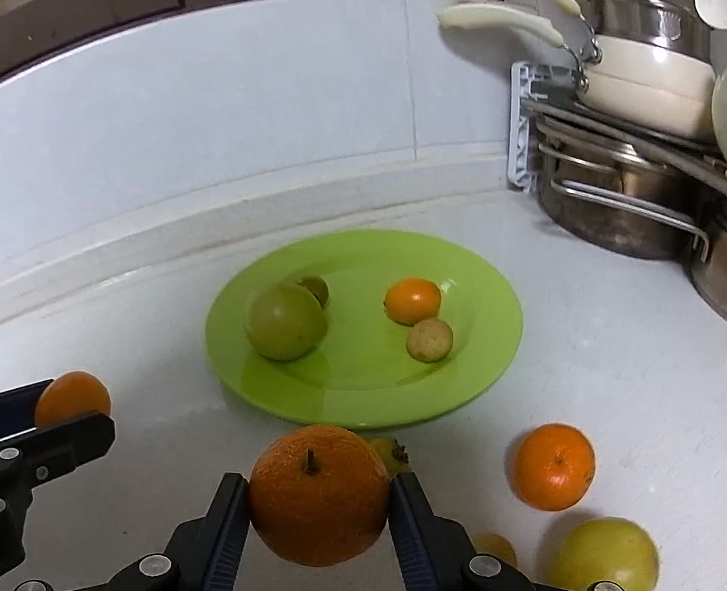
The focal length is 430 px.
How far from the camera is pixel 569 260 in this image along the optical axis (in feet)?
1.254

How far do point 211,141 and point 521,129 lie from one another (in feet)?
1.133

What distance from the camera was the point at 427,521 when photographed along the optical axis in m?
0.087

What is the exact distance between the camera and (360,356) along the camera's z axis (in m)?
0.276

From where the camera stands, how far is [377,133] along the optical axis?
45.4 centimetres

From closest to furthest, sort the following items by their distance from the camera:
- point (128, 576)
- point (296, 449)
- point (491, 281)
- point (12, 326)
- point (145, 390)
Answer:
point (128, 576), point (296, 449), point (145, 390), point (491, 281), point (12, 326)

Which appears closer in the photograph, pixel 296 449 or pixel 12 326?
pixel 296 449

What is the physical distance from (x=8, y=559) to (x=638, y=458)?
0.284m

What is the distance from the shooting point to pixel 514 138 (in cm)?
47.3

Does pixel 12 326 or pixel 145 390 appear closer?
pixel 145 390

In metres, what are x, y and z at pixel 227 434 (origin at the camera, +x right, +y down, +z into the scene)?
(-0.078, 0.080, 0.232)

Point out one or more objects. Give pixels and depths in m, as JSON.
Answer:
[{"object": "big green fruit", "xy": [285, 320], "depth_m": 0.253}, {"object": "small orange fruit", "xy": [412, 301], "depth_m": 0.284}, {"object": "yellow-green fruit", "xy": [604, 559], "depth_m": 0.120}, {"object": "green plate", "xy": [488, 362], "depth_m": 0.248}, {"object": "small brownish fruit", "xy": [429, 340], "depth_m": 0.256}, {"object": "mandarin", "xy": [555, 465], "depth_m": 0.169}]

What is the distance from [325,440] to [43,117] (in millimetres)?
414

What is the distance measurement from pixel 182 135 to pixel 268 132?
0.086 metres

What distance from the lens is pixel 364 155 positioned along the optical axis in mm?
462

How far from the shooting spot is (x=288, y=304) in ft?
0.839

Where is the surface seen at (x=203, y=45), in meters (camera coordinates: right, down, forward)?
(-0.141, -0.243, 0.341)

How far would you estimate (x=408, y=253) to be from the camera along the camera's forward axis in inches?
14.38
